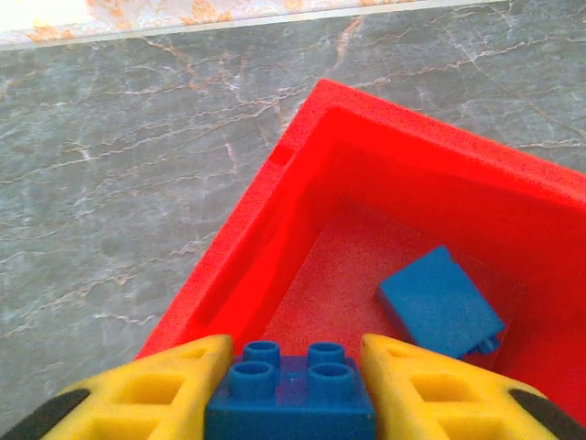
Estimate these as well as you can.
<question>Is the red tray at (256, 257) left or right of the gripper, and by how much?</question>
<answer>1.5 centimeters left.</answer>
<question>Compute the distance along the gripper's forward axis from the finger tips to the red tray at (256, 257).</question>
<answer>Around 4.1 centimeters.</answer>
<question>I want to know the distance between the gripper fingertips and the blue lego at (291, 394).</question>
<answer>Around 2.1 centimeters.</answer>
